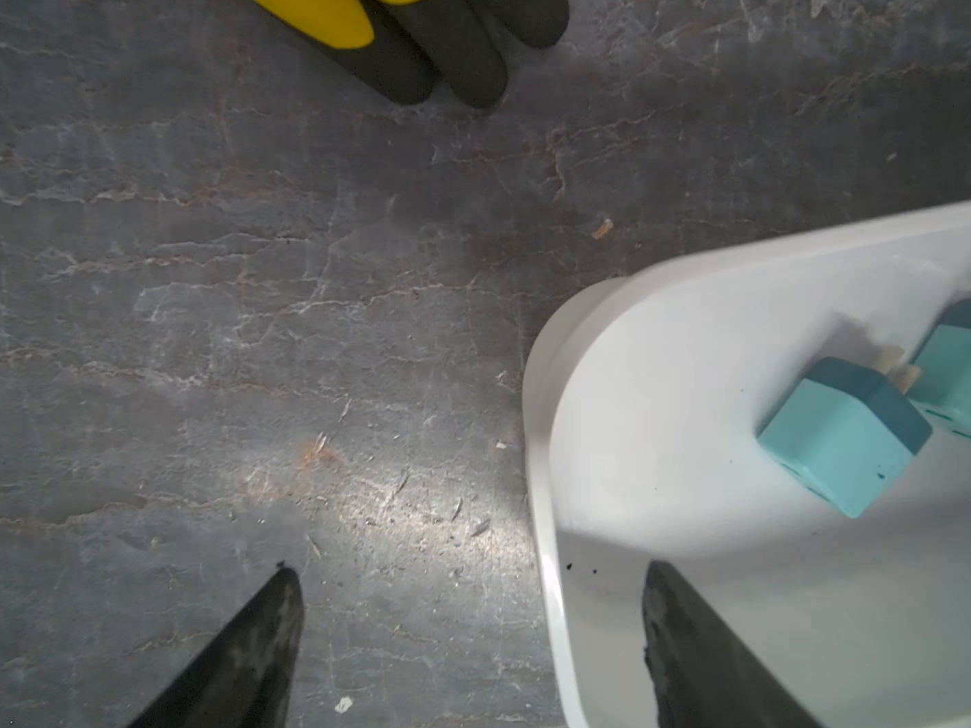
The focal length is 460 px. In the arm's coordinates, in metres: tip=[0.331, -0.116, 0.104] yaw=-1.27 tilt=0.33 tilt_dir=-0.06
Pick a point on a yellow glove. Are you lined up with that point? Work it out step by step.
Yellow glove: at (380, 5)
Spot straight below the gripper: (438, 446)
Offset right in the image ≈ -0.018 m
Offset up in the image ≈ 0.138 m
Image right, in the arm's axes = (cos(yaw), sin(yaw)) = (cos(-1.27), sin(-1.27)) = (0.296, -0.955)
Image up, in the arm's axes = (-sin(yaw), cos(yaw)) = (0.955, 0.296)
Move = offset right · image right + offset up · image up = -0.018 · (0.296, -0.955) + 0.138 · (0.955, 0.296) = (0.126, 0.058) m
New position = tip + move = (0.331, -0.116) + (0.126, 0.058) = (0.457, -0.058) m
Distance to move = √(0.126² + 0.058²) = 0.139 m
Lined up (within 0.02 m)? 0.139 ≥ 0.02, so no
